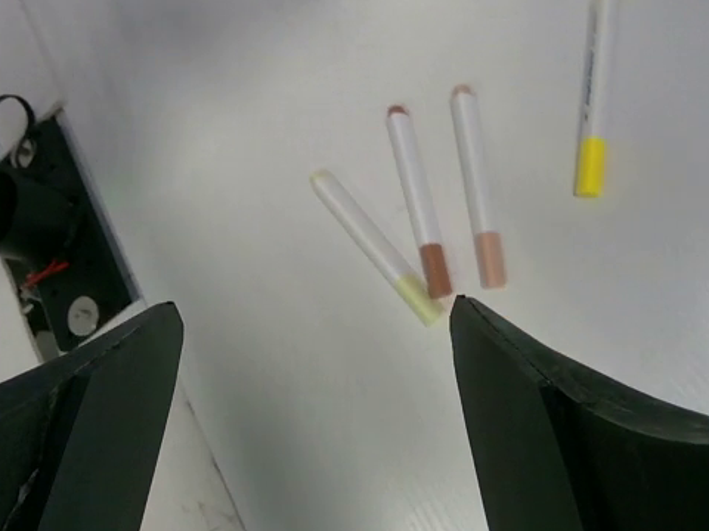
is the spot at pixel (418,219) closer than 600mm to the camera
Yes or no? yes
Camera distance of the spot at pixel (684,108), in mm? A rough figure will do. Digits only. 301
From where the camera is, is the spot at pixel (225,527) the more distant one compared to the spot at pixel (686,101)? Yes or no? yes
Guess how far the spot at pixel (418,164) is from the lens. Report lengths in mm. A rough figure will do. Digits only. 350
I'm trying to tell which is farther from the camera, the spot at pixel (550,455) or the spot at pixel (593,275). spot at pixel (593,275)
